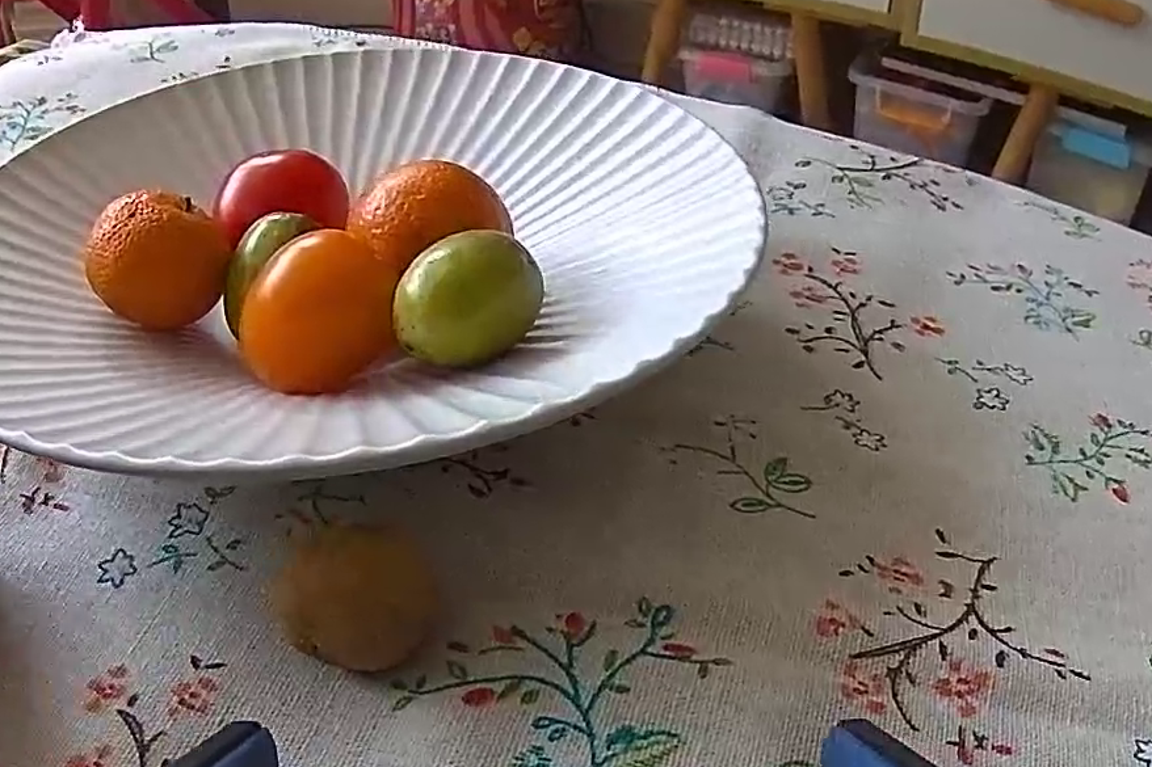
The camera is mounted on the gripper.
Query: From the camera's view, can you rule out the small orange at (151,252) being to the right of the green fruit at (473,293)?
Result: yes
Query: Should a person facing the camera turn right to look at the red tomato at (297,181)?
Result: yes
